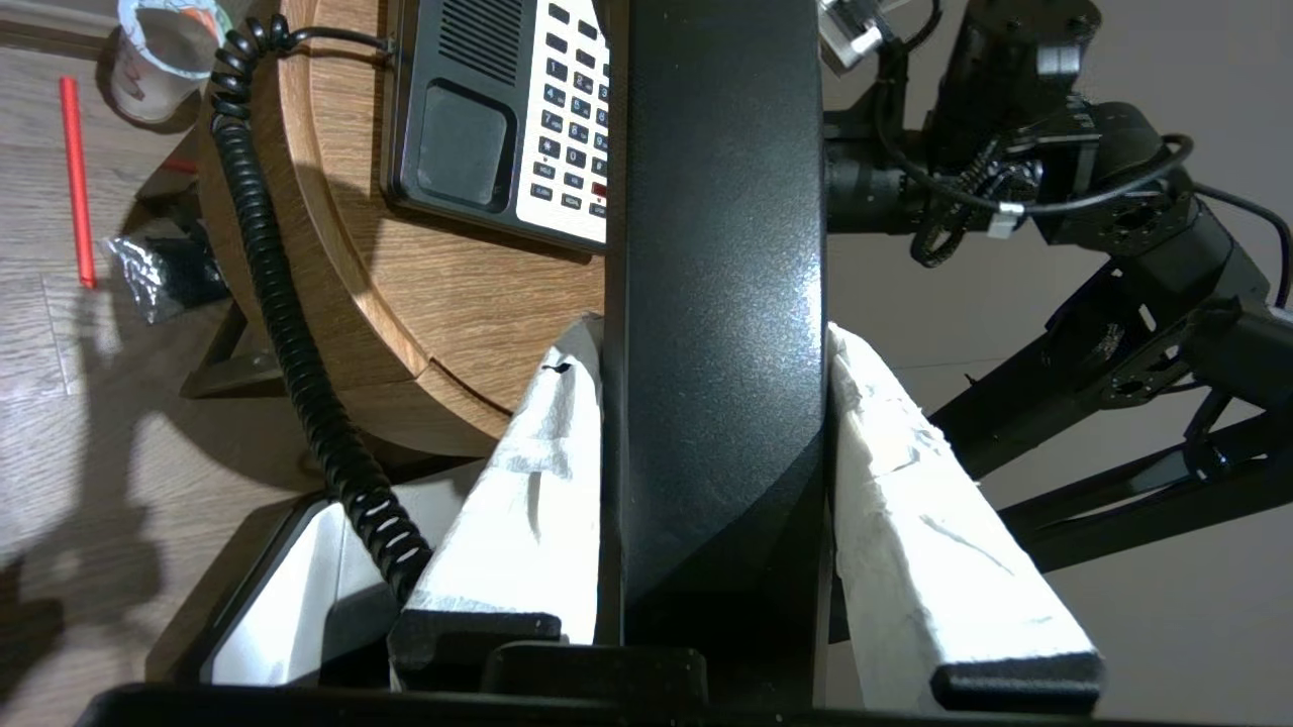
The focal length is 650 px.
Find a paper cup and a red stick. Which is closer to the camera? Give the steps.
Paper cup: at (173, 28), depth ≈ 63.7 cm
Red stick: at (65, 82), depth ≈ 70.2 cm
Compare the depths: 63.7 < 70.2
Closer to the camera: paper cup
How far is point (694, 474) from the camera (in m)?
0.09
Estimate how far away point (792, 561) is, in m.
0.09
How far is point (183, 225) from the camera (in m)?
0.78
